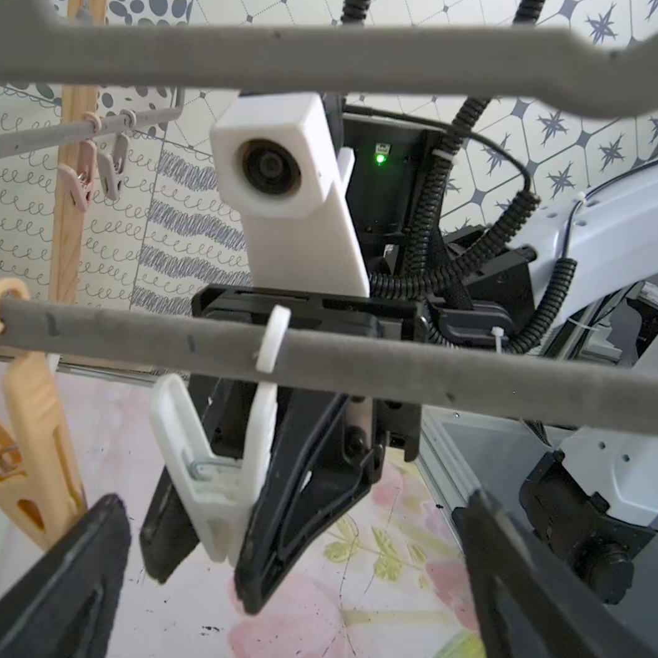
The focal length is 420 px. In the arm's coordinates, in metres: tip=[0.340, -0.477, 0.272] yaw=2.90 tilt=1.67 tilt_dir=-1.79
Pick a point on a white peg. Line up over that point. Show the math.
White peg: at (210, 499)
Where the gripper would land: (276, 571)
Gap right in the image ≈ -0.019 m
Gap up in the image ≈ 0.012 m
Image right, in the arm's axes = (cos(yaw), sin(yaw)) = (cos(2.90), sin(2.90)) = (-0.971, 0.239)
Image up, in the arm's axes = (-sin(yaw), cos(yaw)) = (-0.239, -0.971)
Move = gap right · image right + gap up · image up = -0.019 · (-0.971, 0.239) + 0.012 · (-0.239, -0.971) = (0.016, -0.016) m
Goal = tip + move = (0.340, -0.477) + (0.016, -0.016) = (0.356, -0.493) m
Length of the move = √(0.016² + (-0.016)²) = 0.023 m
Already lined up (within 0.02 m)? 0.023 ≥ 0.02, so no
